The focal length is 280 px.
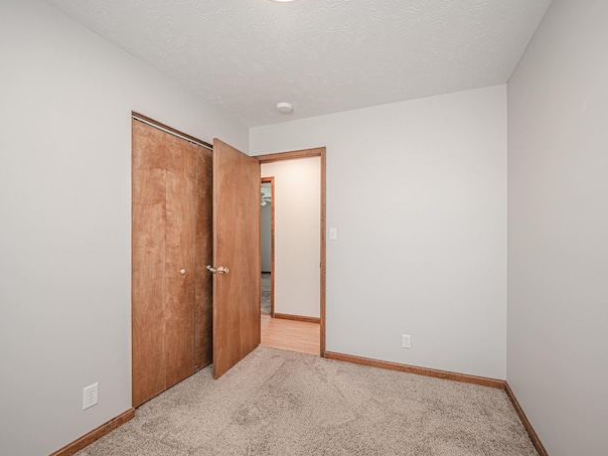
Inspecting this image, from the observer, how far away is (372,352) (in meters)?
2.64

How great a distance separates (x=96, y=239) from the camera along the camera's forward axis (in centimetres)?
172

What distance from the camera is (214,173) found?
2.39 meters

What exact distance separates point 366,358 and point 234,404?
1.28m

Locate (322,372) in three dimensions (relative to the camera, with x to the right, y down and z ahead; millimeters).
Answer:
(173, 1318, 2495)

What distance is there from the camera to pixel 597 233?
1.07m

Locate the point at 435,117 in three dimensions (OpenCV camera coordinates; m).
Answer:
(1.17, -0.98, 2.45)

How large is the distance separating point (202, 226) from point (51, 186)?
116 centimetres

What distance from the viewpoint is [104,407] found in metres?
1.75

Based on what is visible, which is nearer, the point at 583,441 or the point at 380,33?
the point at 583,441

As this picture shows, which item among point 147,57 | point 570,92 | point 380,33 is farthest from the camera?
point 147,57

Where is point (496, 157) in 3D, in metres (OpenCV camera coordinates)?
(1.59, -0.58, 2.25)

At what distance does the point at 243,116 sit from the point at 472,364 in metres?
3.18

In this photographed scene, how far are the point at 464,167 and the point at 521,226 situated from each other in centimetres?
70

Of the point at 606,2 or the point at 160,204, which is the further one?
the point at 160,204

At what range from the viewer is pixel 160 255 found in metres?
2.16

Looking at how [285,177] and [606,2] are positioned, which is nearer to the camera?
[606,2]

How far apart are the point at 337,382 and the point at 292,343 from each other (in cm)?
97

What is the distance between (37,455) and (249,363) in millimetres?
1505

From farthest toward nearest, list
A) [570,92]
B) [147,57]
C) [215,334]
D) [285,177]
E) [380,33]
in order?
[285,177], [215,334], [147,57], [380,33], [570,92]

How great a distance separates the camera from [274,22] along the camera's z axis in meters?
1.61

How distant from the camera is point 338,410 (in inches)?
77.0

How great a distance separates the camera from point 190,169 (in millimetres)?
2433
